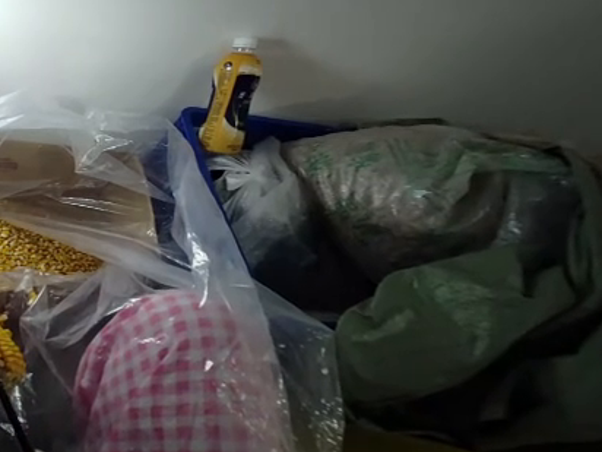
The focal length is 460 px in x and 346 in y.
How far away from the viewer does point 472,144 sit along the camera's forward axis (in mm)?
749

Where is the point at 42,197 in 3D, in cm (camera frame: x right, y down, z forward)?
(-39.3, -4.8, 69.5)

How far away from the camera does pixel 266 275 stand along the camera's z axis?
0.818 m

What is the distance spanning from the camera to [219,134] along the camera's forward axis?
692mm

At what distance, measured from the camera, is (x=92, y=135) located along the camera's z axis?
60.1 centimetres

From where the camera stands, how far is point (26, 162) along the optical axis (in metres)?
0.671

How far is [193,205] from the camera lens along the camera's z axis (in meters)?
0.461

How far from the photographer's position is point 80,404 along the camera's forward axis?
39.3cm

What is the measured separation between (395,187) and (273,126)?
280 millimetres

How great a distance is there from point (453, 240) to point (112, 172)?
422 mm

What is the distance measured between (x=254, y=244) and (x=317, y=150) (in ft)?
0.743

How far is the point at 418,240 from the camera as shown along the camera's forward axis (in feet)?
2.284

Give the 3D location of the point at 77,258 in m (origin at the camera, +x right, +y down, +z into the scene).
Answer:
(-0.357, 0.093, 0.766)

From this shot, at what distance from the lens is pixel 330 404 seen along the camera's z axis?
0.372 m

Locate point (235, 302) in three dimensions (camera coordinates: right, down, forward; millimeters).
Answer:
(-46, 76, 382)

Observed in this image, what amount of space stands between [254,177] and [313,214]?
10.8 cm
